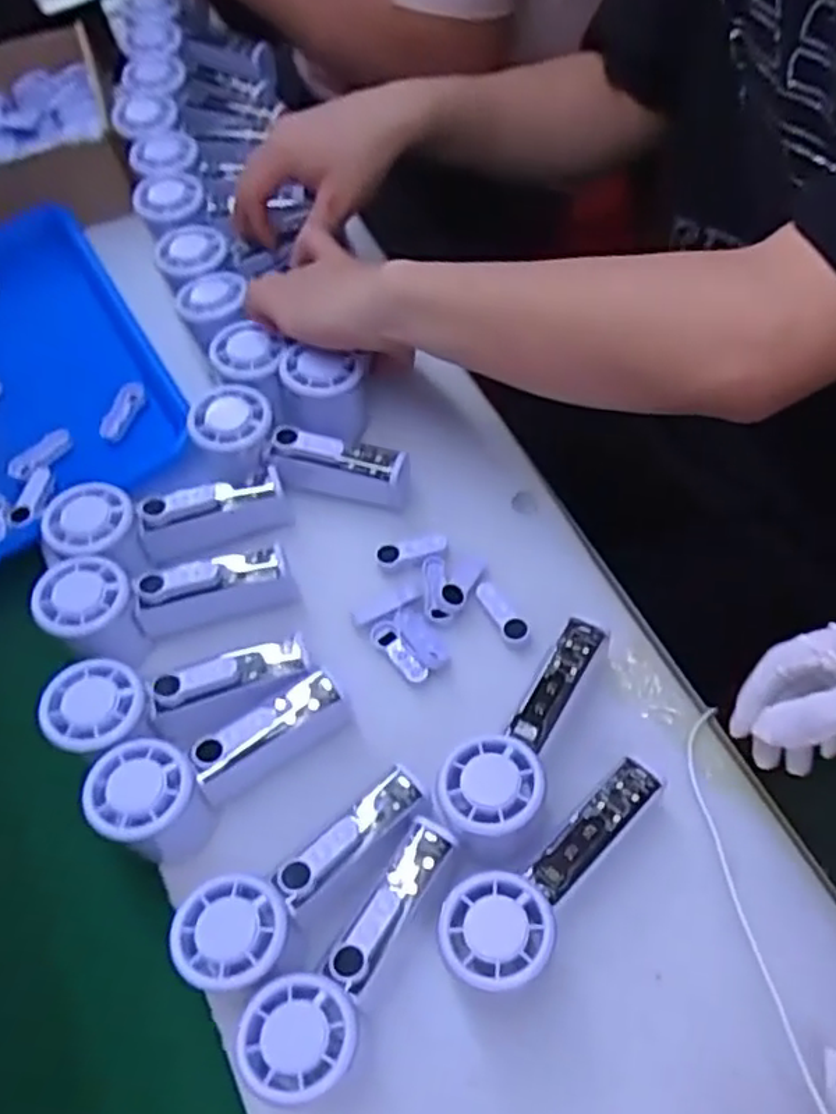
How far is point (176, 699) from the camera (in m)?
0.483
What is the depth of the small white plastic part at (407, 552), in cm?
56.6
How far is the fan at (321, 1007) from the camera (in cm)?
42.5
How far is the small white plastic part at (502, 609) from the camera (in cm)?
54.2
